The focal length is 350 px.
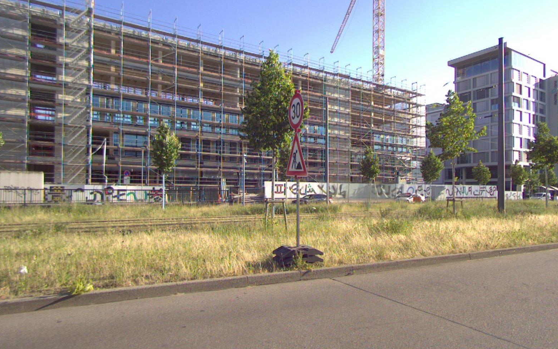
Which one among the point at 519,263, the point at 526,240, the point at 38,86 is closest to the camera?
the point at 519,263

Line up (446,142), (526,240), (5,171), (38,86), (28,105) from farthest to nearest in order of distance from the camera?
(28,105), (38,86), (5,171), (446,142), (526,240)

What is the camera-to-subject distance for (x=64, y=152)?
38.7 metres

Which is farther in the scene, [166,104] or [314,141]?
[314,141]

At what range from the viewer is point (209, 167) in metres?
45.8

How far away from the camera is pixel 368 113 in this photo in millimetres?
64614

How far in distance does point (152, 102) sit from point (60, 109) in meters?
10.3

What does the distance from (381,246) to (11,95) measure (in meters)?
41.0

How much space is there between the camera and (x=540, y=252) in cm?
794

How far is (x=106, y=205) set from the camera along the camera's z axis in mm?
21543

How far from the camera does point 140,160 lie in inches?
1694

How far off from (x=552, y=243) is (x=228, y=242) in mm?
8145

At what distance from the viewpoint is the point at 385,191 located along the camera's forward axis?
182 feet

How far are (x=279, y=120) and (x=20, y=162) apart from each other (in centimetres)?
3725

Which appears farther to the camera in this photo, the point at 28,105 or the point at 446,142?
the point at 28,105

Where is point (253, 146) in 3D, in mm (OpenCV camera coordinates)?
(-806, -852, 11306)

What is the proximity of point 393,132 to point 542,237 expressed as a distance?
61.2m

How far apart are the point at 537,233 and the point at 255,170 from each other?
136ft

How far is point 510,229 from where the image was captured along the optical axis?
987 centimetres

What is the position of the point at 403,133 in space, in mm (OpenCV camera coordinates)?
(24576, -7711, 69382)

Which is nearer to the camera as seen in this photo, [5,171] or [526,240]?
[526,240]

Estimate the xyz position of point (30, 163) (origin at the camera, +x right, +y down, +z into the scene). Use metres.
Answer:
(-28.51, -1.21, 40.37)

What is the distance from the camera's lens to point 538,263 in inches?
265
